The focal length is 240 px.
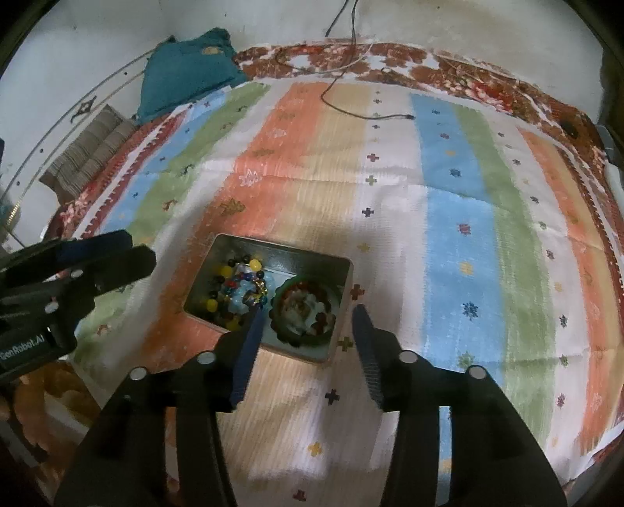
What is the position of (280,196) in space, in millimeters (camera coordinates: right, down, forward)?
(-44, -86, 342)

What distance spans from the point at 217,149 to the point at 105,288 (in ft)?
1.35

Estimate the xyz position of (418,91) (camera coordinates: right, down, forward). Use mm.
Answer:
(295, -451, 497)

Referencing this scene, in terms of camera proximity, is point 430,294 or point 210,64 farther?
point 210,64

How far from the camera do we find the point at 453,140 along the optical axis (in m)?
0.38

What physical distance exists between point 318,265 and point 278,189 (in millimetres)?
169

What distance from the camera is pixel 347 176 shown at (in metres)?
0.34

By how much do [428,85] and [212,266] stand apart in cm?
73.8

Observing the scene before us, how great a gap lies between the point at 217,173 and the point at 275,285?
24.2 centimetres

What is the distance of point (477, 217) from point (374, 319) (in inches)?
8.58

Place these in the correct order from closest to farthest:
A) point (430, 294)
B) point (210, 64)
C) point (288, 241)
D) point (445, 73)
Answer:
point (430, 294) < point (288, 241) < point (445, 73) < point (210, 64)

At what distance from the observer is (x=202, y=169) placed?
15.37 inches

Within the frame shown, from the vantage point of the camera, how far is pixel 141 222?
0.35 m

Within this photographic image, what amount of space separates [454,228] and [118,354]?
484 mm

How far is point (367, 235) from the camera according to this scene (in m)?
0.29

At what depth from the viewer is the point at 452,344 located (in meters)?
0.21

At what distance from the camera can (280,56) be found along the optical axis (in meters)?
0.67

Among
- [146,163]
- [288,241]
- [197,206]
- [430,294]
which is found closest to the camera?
[430,294]

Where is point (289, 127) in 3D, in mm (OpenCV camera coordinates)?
(-44, -257, 432)

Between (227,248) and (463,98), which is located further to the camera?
(463,98)

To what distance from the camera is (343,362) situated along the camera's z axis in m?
0.22

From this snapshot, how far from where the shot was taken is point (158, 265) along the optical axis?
0.965 ft

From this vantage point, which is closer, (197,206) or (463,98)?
(197,206)
